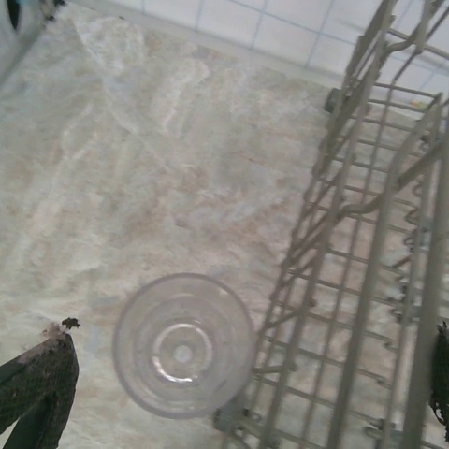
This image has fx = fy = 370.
Check the distance from my fingertips to the dish rack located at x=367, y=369. Round it.
=> 26 cm
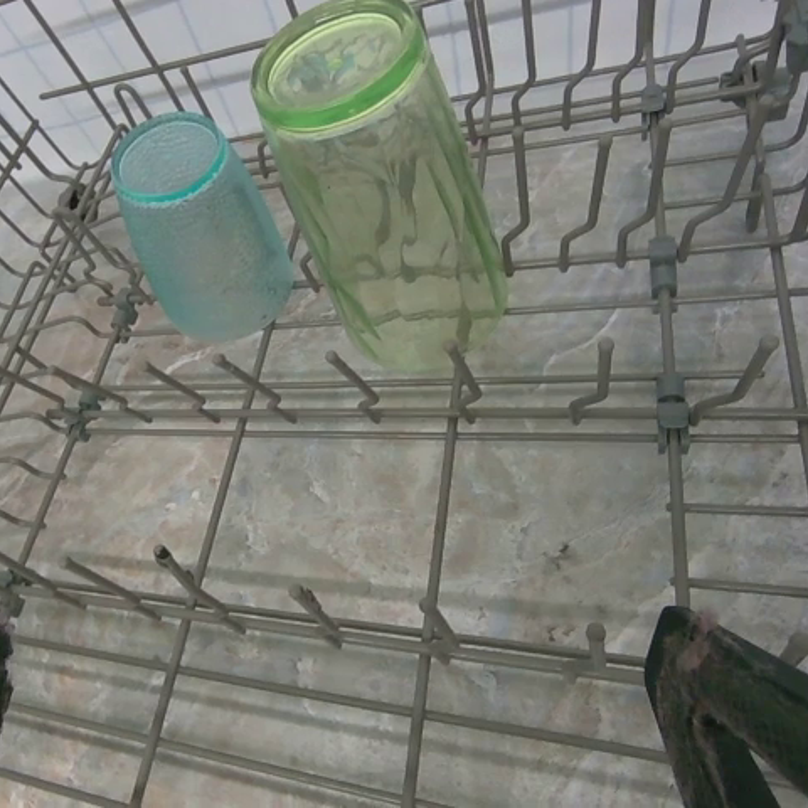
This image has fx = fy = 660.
Check the distance from my fingertips to the lime green cup. Round it.
=> 17 cm
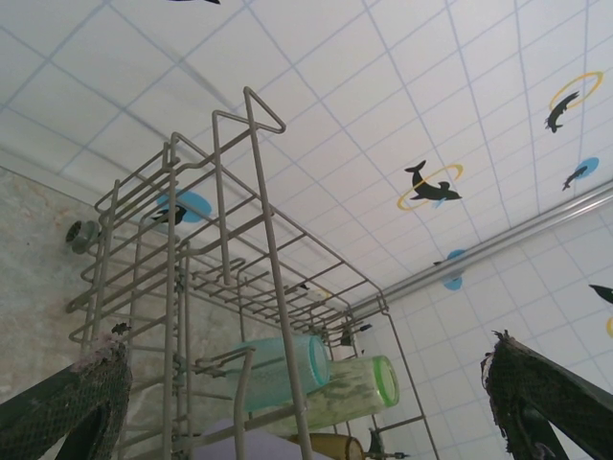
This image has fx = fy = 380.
Check the distance from my fingertips to the dish rack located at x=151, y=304. Round it.
=> 39 cm
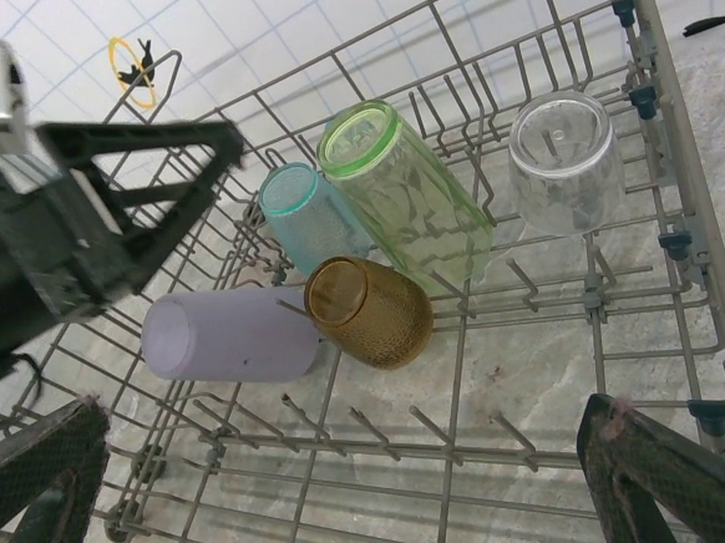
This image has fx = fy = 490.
Check the distance from my fingertips to the amber-brown cup. Round it.
=> 21 cm
